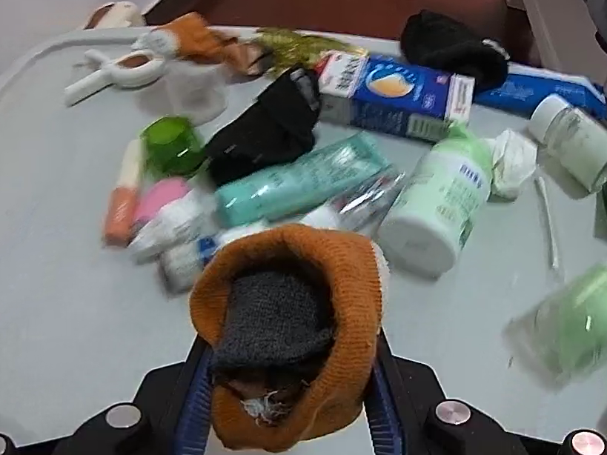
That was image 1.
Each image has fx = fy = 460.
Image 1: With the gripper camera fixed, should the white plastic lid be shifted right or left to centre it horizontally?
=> Left.
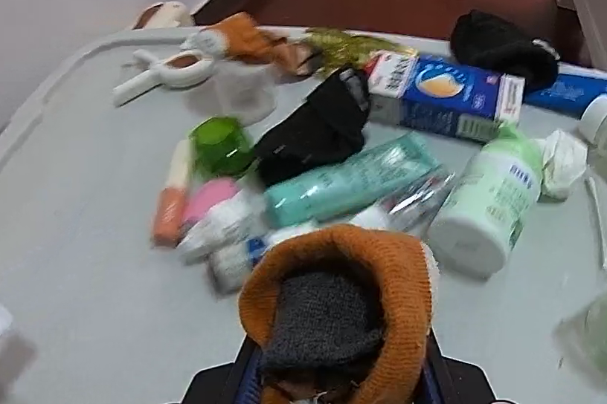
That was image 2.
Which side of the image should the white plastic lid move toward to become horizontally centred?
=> Left.
